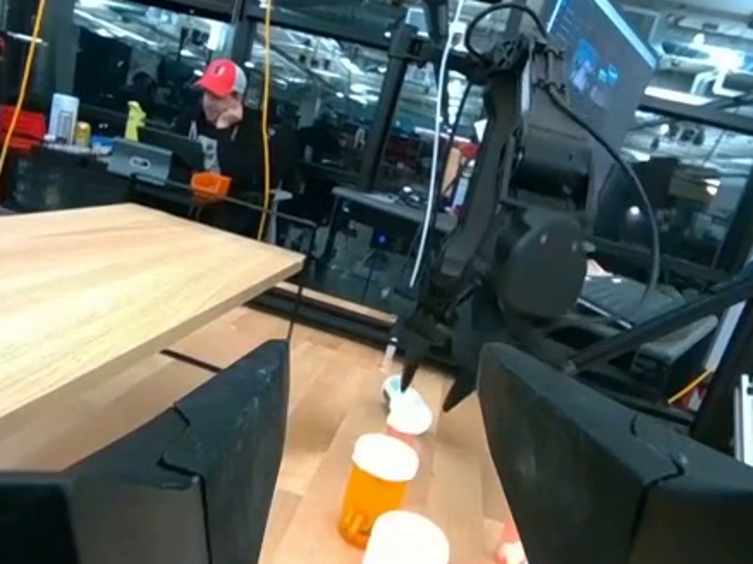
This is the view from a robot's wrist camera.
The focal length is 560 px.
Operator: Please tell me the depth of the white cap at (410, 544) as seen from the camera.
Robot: 28 cm.
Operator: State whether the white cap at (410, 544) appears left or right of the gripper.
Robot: Right.
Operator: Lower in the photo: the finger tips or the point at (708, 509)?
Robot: The point at (708, 509).
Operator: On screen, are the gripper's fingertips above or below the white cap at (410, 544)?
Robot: Above.
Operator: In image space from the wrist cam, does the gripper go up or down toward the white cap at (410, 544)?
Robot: Down.
